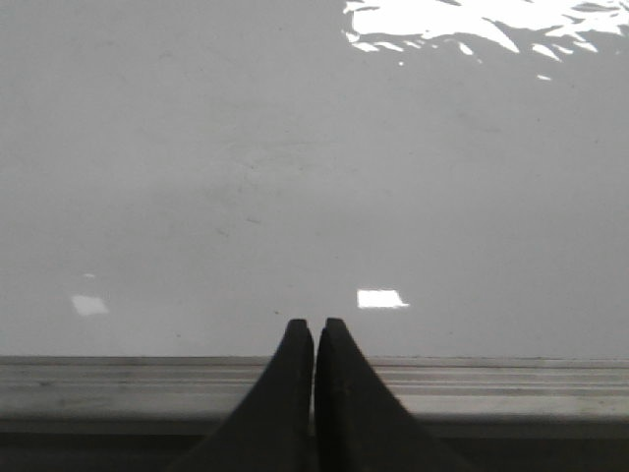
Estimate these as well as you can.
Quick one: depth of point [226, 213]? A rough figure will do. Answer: Approx. 7 in.
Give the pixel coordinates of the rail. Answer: [148, 379]
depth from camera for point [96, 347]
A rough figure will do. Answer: Approx. 7 in.
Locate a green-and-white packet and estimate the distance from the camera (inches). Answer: Not in frame.
